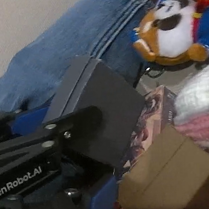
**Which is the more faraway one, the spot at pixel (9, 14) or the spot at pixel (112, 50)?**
the spot at pixel (9, 14)

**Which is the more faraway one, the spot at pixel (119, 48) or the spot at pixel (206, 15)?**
the spot at pixel (119, 48)

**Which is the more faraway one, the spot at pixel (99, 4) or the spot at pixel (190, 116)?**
the spot at pixel (99, 4)

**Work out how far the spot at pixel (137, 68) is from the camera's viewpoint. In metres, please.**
0.275 m

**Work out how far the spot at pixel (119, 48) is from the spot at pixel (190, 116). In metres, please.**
0.104 m

